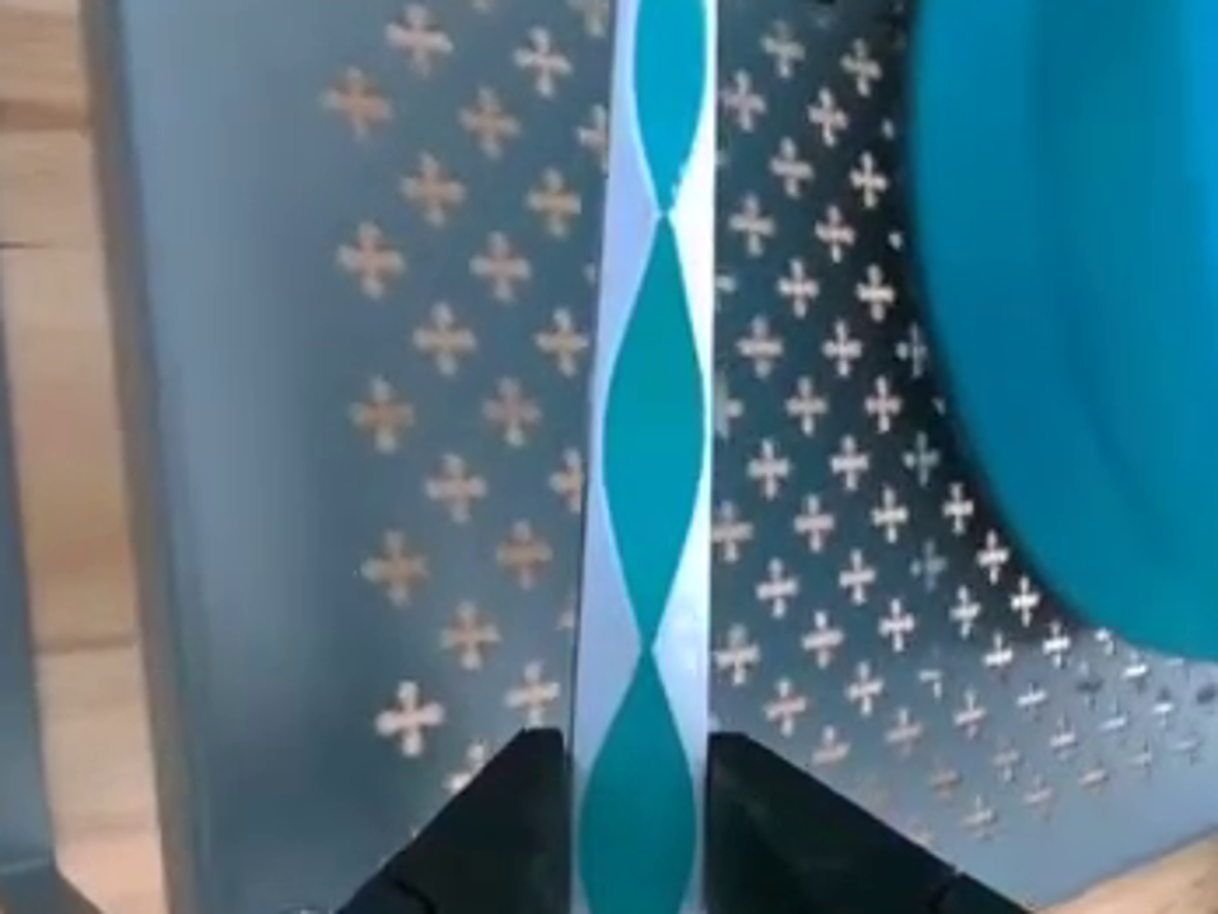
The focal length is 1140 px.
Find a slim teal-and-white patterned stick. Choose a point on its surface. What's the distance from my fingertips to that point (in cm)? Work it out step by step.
Where the fingertips would meet: pixel (639, 795), depth ~ 11.0 cm
Slim teal-and-white patterned stick: pixel (652, 481), depth ~ 10.0 cm
Forward = object depth - fingertip depth = 10.0 - 11.0 = -1.0 cm
Right of the fingertips ~ 0.0 cm
Down from the fingertips ~ -2.9 cm
Distance = sqrt(forward**2 + right**2 + down**2) = sqrt((-1.0)**2 + 0.0**2 + (-2.9)**2) = 3.1 cm
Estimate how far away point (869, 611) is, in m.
0.159
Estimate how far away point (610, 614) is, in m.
0.099
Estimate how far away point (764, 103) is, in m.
0.149
